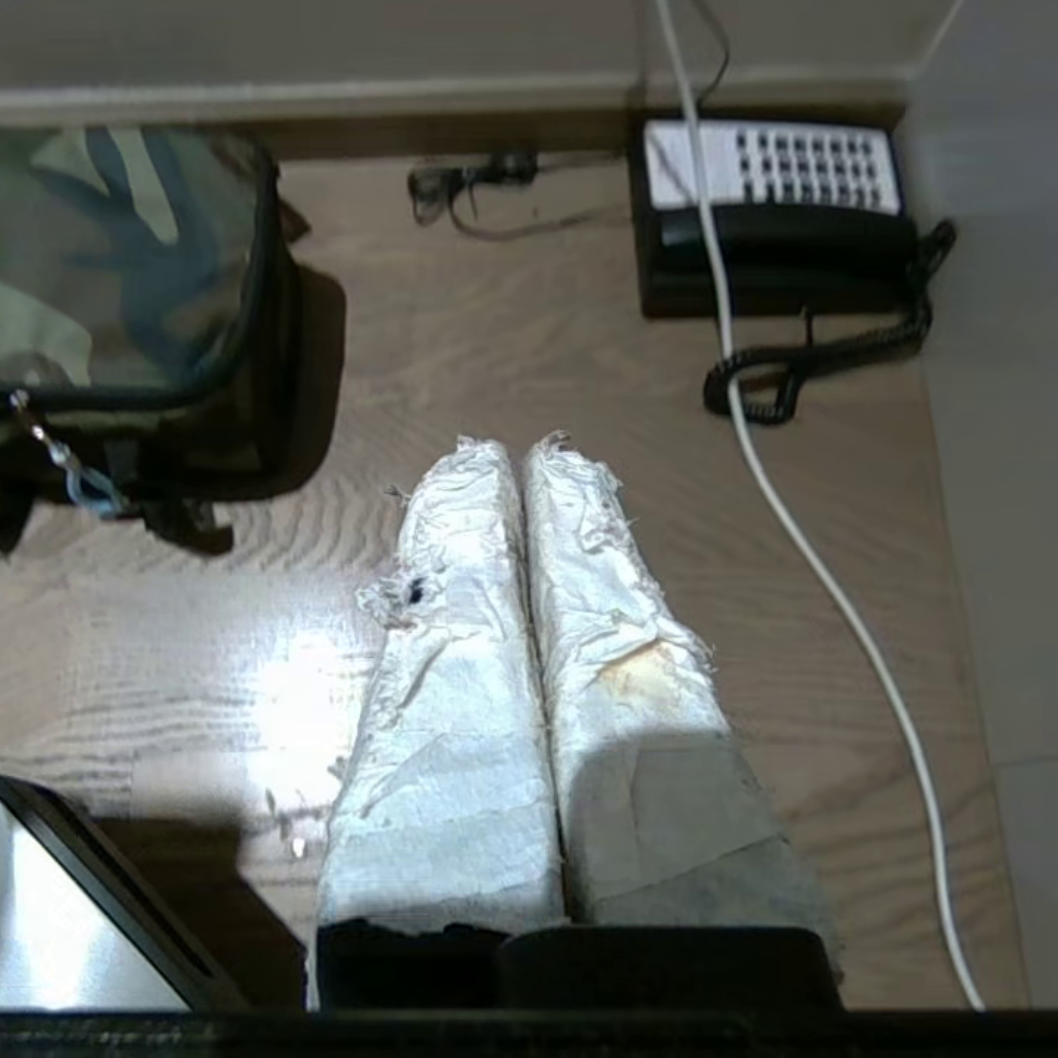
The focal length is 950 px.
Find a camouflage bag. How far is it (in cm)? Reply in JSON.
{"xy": [28, 306], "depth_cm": 58.5}
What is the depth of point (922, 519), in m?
0.708
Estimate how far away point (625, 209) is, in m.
0.793
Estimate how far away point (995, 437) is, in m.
0.638
